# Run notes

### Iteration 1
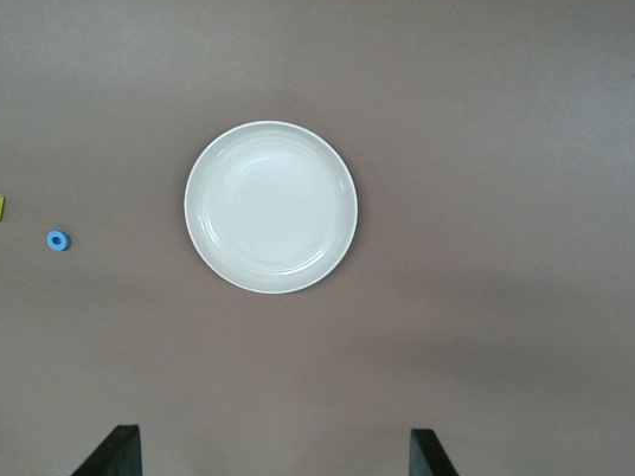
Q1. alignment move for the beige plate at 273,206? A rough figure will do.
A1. The move is 29 mm left and 92 mm up.


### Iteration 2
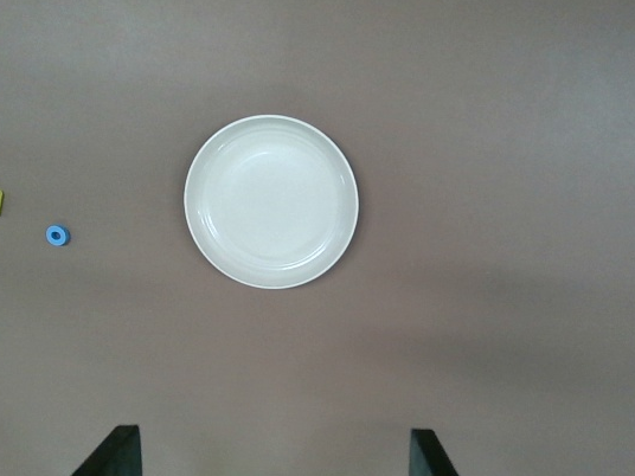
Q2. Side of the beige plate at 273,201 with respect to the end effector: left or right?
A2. For the beige plate at 273,201, it's left.

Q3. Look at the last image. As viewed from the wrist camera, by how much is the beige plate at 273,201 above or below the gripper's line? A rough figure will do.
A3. Target offset 98 mm up.

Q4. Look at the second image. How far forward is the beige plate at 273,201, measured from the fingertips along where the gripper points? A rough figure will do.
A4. 393 mm more.

